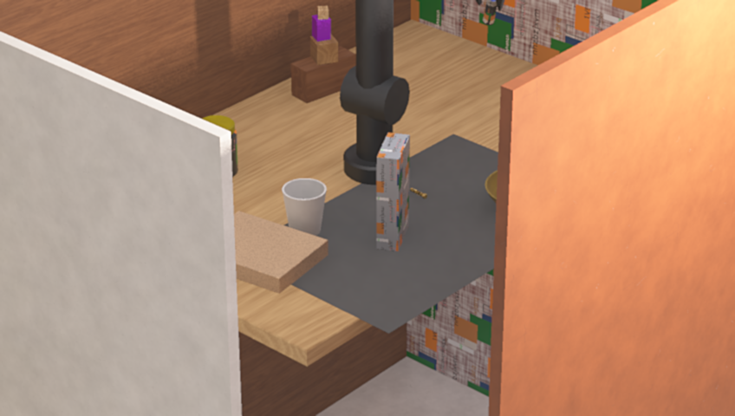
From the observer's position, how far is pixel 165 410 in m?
2.976

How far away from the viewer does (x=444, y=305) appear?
4.279 m

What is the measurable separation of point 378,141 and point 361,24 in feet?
0.723

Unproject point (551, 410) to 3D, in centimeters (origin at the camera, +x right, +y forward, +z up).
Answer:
(26.4, 282.4, -29.1)

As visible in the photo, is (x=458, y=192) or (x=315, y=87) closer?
(x=458, y=192)

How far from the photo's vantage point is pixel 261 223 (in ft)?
10.637

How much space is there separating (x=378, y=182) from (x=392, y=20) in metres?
0.306

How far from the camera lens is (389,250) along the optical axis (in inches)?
126.89

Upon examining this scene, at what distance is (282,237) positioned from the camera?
3.204m

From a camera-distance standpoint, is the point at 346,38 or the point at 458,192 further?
the point at 346,38

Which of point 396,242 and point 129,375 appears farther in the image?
point 396,242

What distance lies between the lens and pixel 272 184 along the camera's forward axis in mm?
3418

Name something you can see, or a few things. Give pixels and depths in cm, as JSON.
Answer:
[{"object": "box", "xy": [393, 191], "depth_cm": 316.7}, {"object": "block", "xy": [320, 76], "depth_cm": 368.0}]

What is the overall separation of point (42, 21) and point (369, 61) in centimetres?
54.8

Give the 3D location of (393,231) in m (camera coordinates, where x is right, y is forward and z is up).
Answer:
(0.043, 3.204, -0.039)

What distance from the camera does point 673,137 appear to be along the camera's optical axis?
2825 mm

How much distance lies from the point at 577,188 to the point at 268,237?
0.701m

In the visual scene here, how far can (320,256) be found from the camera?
10.464ft
